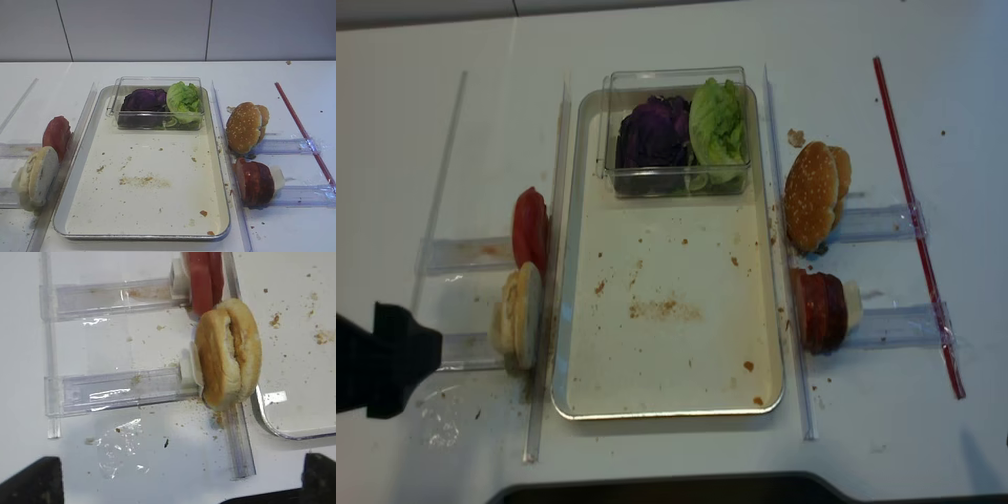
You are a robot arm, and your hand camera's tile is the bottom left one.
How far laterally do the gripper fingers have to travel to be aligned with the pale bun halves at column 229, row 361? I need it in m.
0.038 metres right

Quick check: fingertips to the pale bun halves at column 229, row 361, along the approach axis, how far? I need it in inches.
Approximately 5.9 inches

